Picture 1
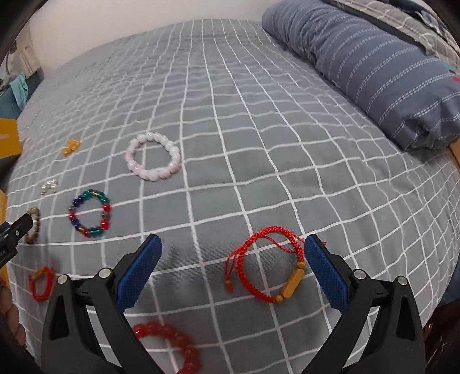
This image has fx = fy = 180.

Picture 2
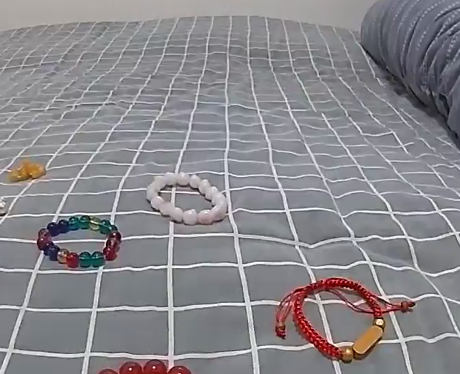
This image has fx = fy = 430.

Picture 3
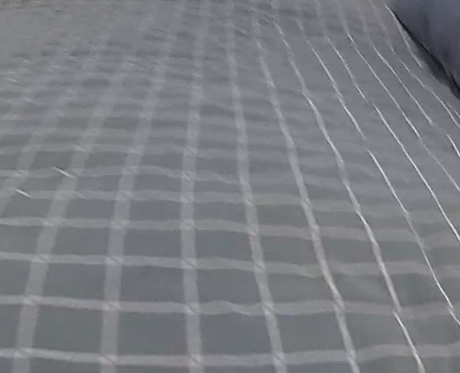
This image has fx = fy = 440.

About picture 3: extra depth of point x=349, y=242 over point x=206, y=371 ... 108 mm.
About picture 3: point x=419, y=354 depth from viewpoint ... 261 mm.
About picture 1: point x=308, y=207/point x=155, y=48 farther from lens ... Point x=155, y=48.
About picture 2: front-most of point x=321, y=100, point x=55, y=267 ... Point x=55, y=267.
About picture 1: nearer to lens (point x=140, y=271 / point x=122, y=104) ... Point x=140, y=271.
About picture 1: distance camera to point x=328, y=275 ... 75 mm.
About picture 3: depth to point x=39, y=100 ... 479 mm.
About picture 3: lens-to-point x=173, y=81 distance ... 556 mm.
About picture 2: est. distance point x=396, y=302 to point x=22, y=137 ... 503 mm.
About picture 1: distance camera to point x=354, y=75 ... 253 mm.
